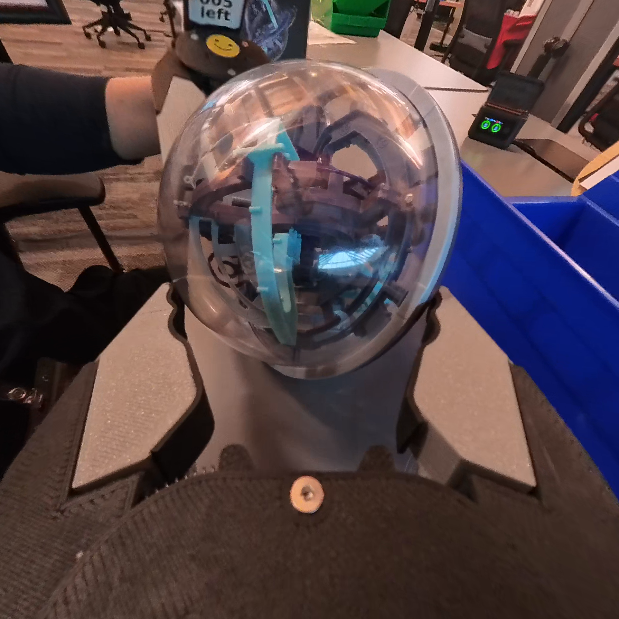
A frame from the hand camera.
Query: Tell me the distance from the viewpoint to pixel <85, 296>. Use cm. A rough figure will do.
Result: 38 centimetres.
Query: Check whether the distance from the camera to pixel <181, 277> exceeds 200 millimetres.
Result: No.
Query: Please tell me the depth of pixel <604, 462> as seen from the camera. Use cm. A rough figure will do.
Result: 15 centimetres.
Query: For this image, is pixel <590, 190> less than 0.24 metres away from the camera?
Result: No.
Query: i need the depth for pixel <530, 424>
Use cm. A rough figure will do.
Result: 7 centimetres.
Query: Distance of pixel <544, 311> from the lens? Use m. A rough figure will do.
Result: 0.16 metres.
